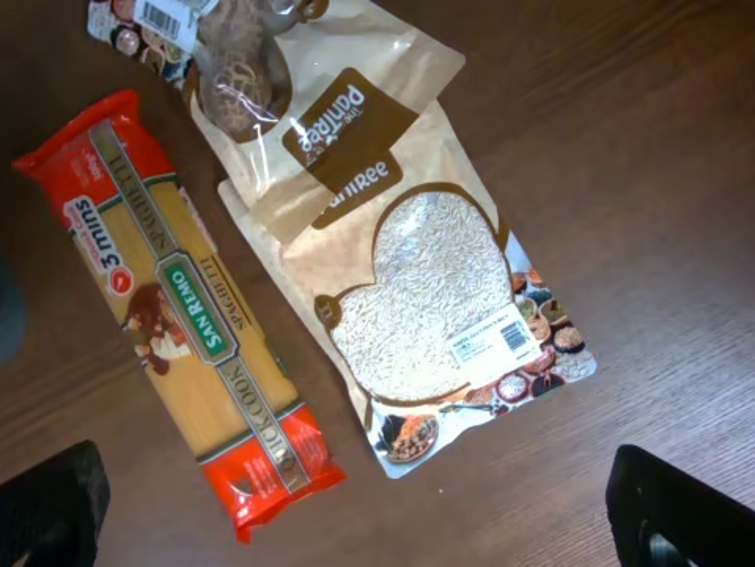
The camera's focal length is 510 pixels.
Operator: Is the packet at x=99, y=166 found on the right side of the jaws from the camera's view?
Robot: No
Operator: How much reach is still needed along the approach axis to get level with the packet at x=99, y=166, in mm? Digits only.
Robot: 271
